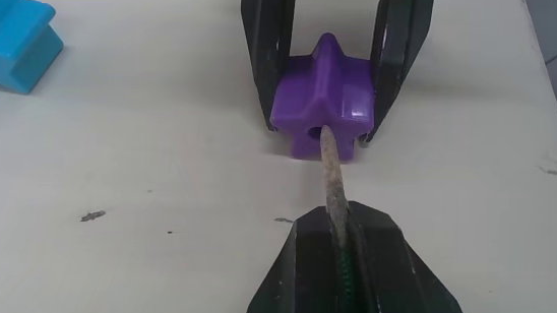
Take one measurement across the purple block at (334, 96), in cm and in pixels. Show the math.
True span: about 3.1 cm
Opposite edges: (276, 93), (373, 99)
Span in the image = sqrt((373 - 276)^2 + (99 - 93)^2) = 97 px
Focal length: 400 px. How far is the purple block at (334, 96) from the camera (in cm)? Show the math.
Depth = focal length * true span / span in the image = 400 * 3.1 / 97 = 12.8 cm
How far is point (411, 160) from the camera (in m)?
0.14
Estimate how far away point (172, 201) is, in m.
0.13
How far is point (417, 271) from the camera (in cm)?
6.9
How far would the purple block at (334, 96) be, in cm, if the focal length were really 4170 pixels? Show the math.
Depth = focal length * true span / span in the image = 4170 * 3.1 / 97 = 133.3 cm
